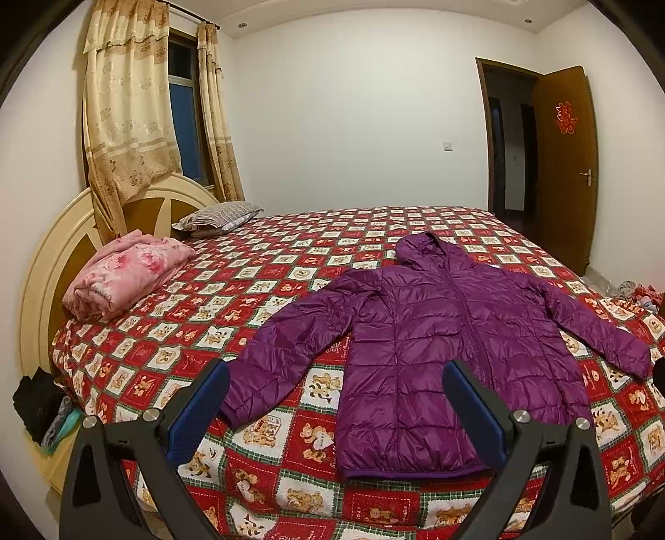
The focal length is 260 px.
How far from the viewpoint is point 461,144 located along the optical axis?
78.46 inches

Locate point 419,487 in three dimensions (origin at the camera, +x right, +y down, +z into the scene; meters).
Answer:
(0.101, 0.238, 0.219)

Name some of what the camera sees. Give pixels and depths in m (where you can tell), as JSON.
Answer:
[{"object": "headboard", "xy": [54, 249]}, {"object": "folded pink blanket", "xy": [125, 278], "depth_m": 0.661}, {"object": "striped pillow", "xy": [218, 216], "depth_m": 1.436}, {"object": "purple jacket", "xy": [441, 345], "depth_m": 0.375}]

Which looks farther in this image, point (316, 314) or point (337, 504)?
point (316, 314)

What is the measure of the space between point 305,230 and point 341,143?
1405 millimetres

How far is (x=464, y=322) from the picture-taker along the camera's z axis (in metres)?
0.421

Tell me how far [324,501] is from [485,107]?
298.2cm

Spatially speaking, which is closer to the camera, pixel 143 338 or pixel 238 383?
pixel 238 383

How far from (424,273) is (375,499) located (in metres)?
0.521

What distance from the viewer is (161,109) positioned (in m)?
1.097

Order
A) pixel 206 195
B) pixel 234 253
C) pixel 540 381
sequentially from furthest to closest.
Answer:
pixel 206 195
pixel 234 253
pixel 540 381

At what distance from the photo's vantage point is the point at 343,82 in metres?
1.844

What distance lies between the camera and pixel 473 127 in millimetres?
1887

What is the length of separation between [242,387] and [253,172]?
8.046 ft

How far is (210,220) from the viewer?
4.527 ft

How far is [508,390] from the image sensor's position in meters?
0.271

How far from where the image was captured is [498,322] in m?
0.403

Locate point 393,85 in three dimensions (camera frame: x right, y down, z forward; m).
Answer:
(0.557, -1.896, 1.808)
